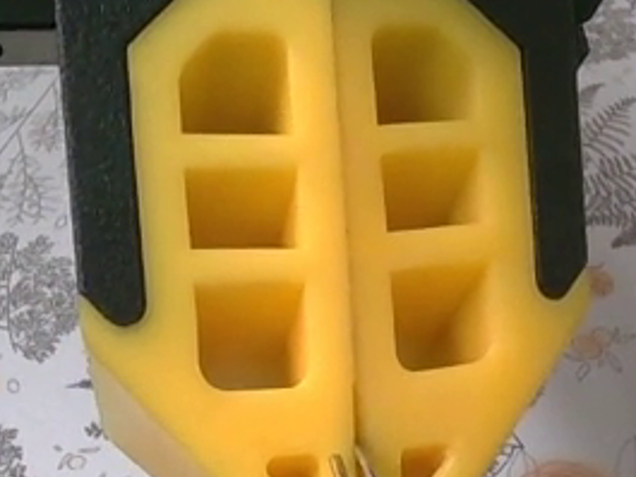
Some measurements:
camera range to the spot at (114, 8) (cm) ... 9
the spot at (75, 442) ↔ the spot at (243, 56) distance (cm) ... 28
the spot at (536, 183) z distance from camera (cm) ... 10
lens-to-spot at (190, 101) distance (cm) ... 9
